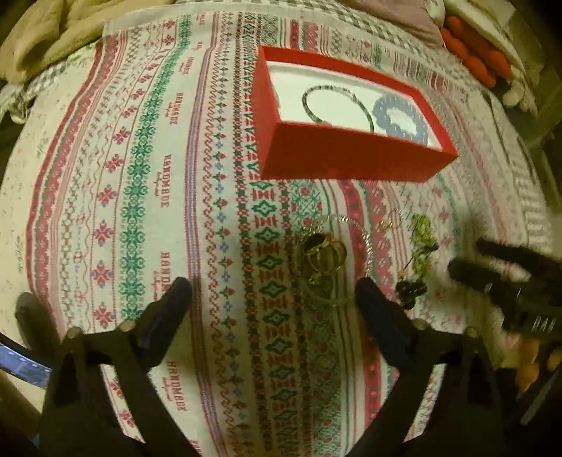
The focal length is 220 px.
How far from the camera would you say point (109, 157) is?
0.439 feet

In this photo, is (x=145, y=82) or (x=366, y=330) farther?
(x=145, y=82)

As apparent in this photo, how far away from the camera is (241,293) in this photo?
0.126 m

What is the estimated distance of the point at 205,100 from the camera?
161 millimetres

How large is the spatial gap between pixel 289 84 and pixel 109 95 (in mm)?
206

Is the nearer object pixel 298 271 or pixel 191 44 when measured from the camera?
pixel 298 271

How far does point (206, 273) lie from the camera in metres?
0.127

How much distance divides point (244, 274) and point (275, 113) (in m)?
0.095

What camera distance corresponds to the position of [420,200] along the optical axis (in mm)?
178

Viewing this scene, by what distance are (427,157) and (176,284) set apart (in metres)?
0.201

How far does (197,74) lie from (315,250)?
19.7cm

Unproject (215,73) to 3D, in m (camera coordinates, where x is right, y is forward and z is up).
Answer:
(-0.056, 0.173, 0.148)

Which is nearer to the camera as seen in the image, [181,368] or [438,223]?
[181,368]

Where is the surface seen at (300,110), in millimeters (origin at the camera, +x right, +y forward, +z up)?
(19, 135, 77)

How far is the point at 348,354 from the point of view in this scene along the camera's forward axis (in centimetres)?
12.3

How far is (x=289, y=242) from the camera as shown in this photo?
0.142 meters

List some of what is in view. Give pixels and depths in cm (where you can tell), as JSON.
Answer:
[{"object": "blue bead bracelet", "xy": [400, 118]}, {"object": "red box", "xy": [351, 165], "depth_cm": 14.4}, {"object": "thin dark bracelet", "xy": [337, 105]}, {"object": "patterned cloth", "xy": [141, 175], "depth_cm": 13.4}, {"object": "green bead bracelet", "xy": [422, 242]}]

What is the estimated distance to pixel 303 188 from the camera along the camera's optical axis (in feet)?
0.498
